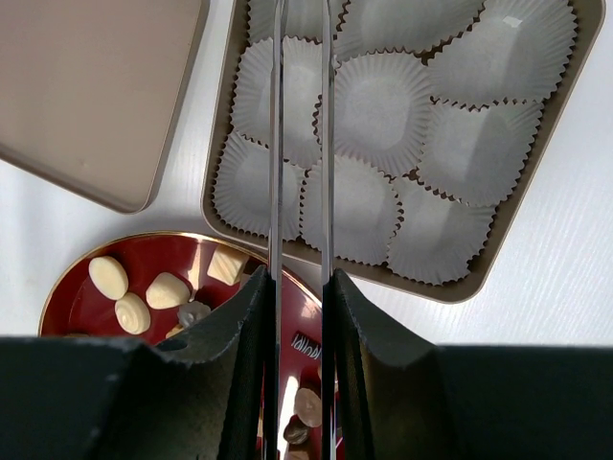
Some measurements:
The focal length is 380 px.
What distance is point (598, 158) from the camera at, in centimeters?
24.4 cm
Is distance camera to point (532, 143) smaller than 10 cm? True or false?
False
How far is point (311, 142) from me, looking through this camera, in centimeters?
24.3 cm
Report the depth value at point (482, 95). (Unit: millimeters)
222 mm
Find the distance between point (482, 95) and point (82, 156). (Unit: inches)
11.7 in
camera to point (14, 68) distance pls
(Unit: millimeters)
287 mm
